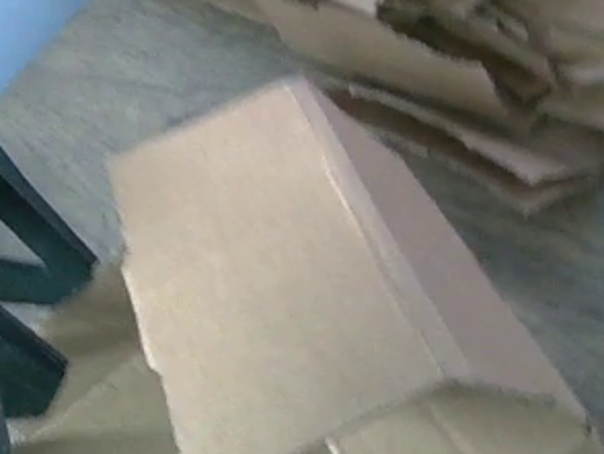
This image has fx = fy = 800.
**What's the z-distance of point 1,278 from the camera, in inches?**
roughly 9.0 inches

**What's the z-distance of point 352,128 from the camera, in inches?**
roughly 7.8 inches

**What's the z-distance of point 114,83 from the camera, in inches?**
roughly 24.8 inches

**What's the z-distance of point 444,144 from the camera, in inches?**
roughly 15.9 inches

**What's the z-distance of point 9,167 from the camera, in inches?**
roughly 8.6 inches

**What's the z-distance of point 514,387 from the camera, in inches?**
roughly 6.3 inches

